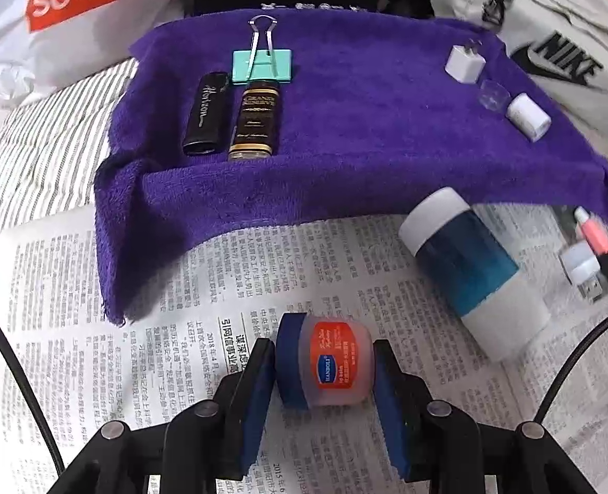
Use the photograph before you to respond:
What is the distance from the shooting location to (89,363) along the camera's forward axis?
0.368ft

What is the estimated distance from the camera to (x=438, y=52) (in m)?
0.26

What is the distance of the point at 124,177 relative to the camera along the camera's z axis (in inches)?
4.37

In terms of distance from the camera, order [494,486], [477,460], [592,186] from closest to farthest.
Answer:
1. [477,460]
2. [494,486]
3. [592,186]

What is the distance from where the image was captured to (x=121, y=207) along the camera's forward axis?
10.6cm

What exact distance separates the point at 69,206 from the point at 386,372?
0.19 m

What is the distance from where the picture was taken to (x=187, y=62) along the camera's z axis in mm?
211

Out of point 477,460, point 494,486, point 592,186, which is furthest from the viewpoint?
point 592,186

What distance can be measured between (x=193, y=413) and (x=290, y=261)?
0.09 m

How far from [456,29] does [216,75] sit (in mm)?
249

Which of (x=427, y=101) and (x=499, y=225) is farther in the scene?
(x=427, y=101)

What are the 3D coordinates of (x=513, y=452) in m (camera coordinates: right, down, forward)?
(0.053, 0.052, 0.056)

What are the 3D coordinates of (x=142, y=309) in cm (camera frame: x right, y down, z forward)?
(-7.3, 2.7, 12.9)

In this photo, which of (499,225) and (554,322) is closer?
(554,322)

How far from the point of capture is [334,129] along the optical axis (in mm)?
187

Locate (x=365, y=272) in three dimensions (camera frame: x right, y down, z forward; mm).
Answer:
(28, 11, 145)

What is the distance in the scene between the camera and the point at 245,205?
13.7 cm

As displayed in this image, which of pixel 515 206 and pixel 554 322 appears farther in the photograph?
pixel 515 206

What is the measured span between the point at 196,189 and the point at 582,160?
275 millimetres

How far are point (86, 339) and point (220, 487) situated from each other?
8.7cm

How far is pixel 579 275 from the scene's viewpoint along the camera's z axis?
0.15 meters

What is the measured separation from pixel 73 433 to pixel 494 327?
0.18 m

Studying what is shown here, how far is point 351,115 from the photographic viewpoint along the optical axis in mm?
196
